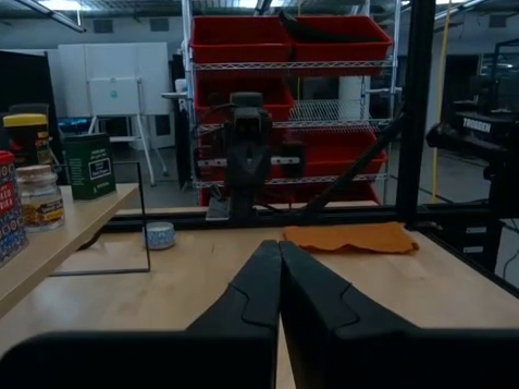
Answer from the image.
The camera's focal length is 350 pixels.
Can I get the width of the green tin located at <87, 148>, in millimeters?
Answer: 53 millimeters
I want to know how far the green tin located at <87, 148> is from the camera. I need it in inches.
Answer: 17.3 inches
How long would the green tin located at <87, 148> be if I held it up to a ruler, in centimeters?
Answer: 7.9 centimeters
